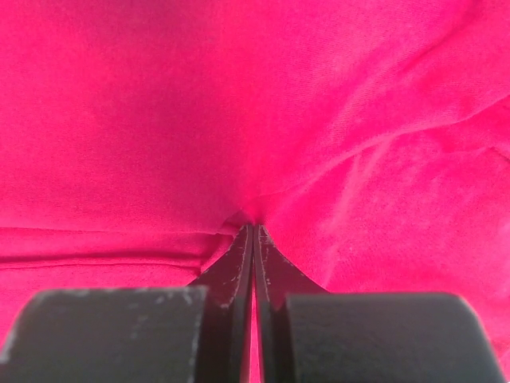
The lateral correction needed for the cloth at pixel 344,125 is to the right.
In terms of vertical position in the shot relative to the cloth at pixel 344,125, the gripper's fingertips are further down.
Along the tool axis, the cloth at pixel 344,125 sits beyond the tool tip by 0.027 metres.
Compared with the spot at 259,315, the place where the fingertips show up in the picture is higher.
